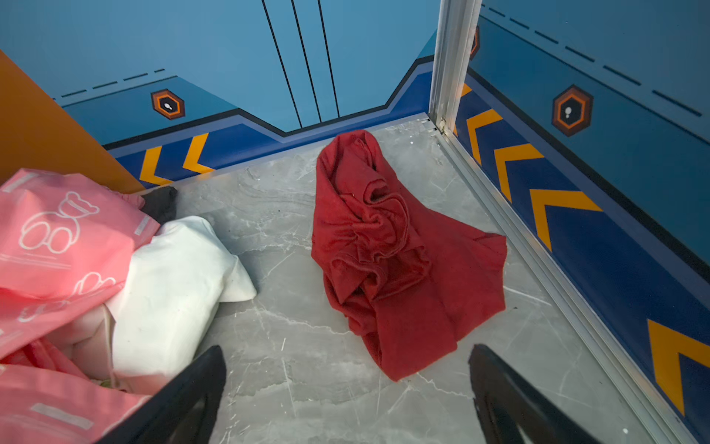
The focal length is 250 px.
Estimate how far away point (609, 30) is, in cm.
21.0
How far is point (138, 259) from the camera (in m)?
0.268
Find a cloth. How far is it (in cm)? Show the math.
Pixel: (412, 269)
Edges: (319, 155), (468, 333)
Apparent span = sqrt((468 - 319)^2 + (333 - 155)^2) = 232 px
Actual span ≈ 22.1 cm
Depth = focal length * actual span / apparent span = 250 * 22.1 / 232 = 23.8 cm
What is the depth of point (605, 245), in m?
0.256
